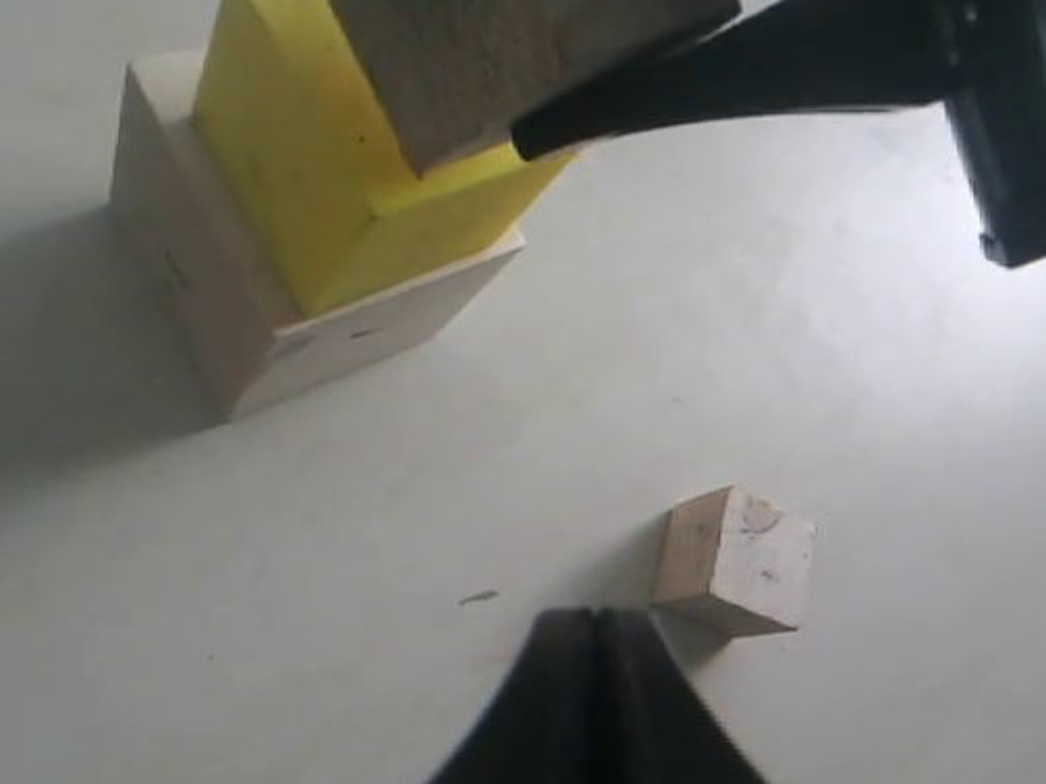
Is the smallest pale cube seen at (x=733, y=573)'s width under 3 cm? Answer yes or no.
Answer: No
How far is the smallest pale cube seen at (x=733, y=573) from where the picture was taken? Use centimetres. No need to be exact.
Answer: The smallest pale cube seen at (x=733, y=573) sits about 35 cm away.
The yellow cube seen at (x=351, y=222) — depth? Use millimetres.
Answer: 220 mm or so.
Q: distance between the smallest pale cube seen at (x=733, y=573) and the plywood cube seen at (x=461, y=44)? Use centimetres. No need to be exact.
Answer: I get 22 cm.
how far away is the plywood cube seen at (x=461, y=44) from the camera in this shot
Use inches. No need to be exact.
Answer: 7 in, roughly.
